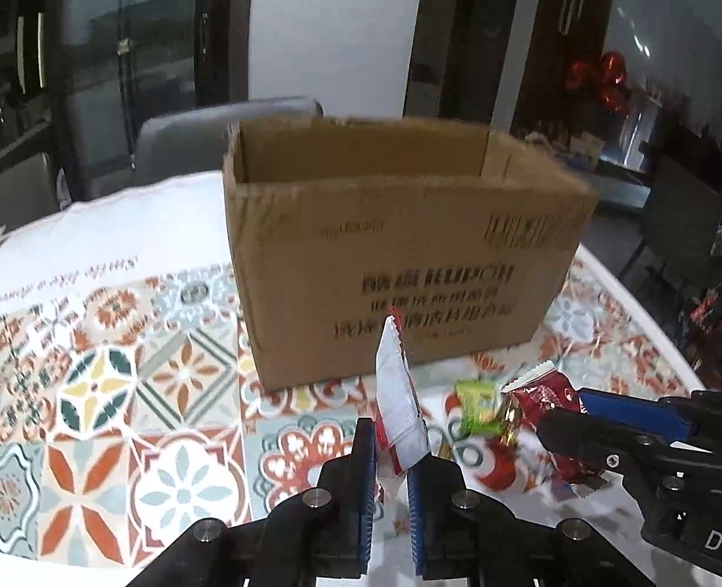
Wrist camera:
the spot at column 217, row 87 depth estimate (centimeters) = 114
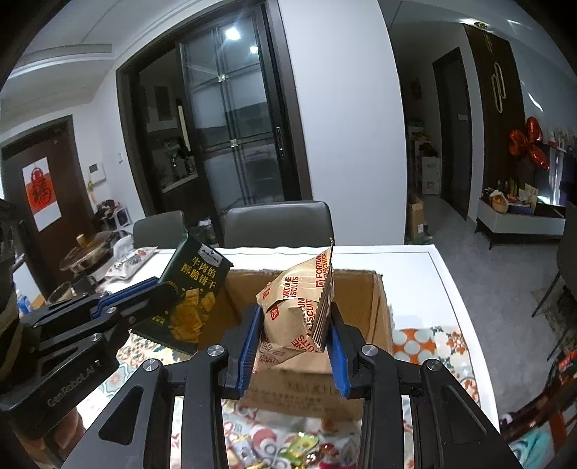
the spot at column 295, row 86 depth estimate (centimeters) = 102
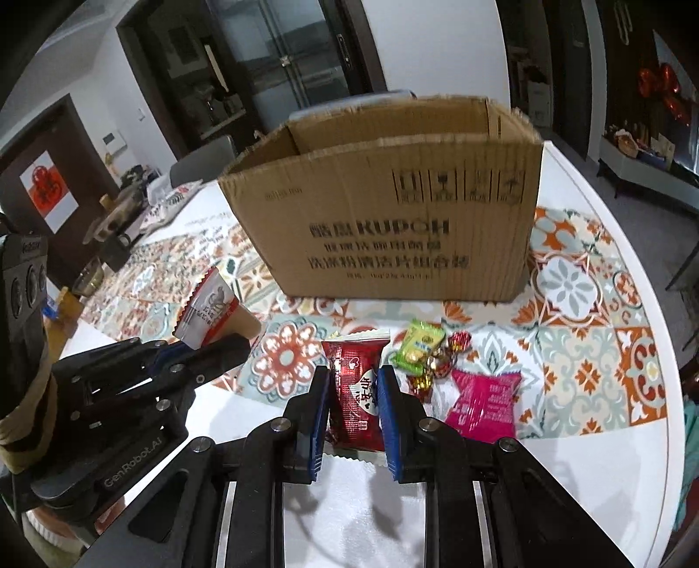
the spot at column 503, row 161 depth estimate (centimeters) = 12
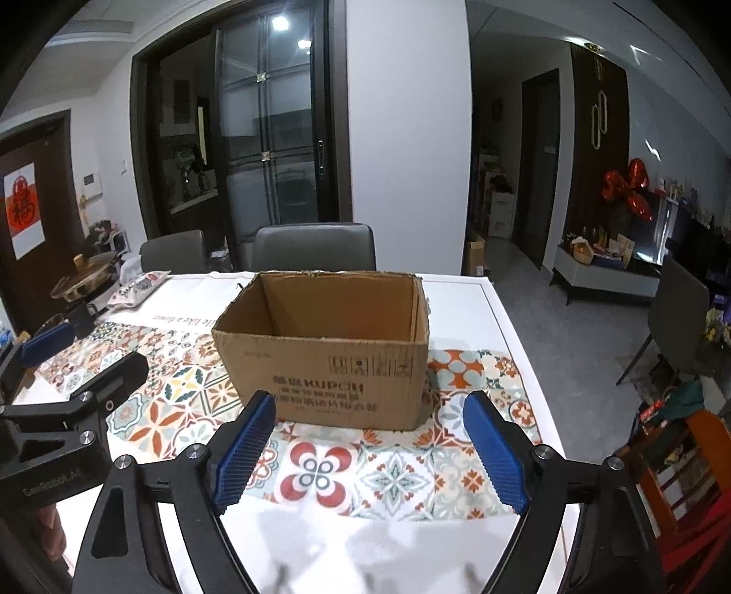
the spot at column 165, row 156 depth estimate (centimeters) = 192
